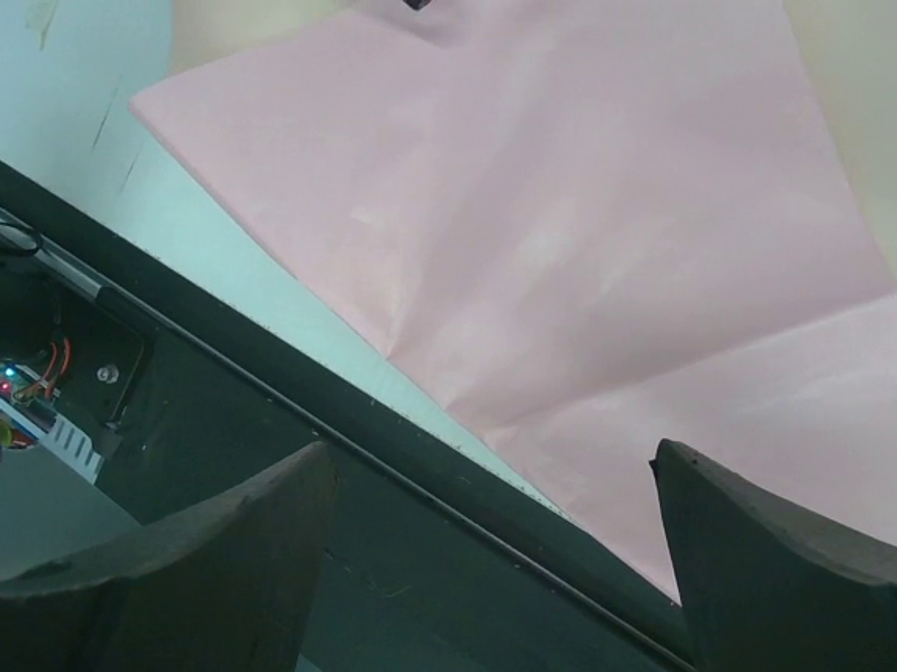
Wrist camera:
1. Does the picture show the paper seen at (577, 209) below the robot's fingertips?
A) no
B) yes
A
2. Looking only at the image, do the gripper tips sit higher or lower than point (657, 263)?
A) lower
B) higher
A
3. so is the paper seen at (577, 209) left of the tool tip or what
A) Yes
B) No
B
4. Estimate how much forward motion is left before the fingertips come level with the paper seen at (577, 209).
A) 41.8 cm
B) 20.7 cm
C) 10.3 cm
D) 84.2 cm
B
